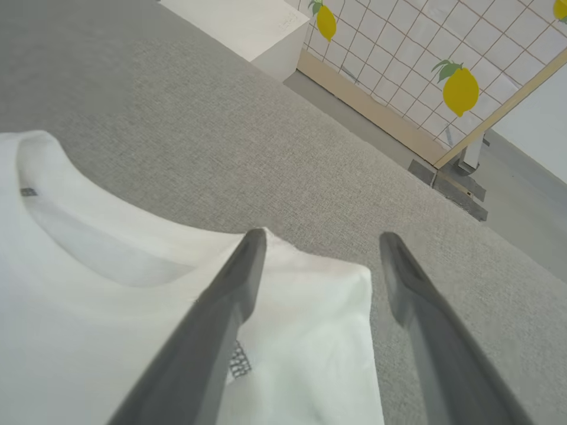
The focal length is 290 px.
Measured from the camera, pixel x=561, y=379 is 18.8 cm away.
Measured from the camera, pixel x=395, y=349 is 17.0 cm away.
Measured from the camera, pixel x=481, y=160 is 82.6 cm away.
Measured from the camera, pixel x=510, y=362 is 18.3 cm away.
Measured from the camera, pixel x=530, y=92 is 51.0 cm away.
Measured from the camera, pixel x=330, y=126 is 24.4 cm away.
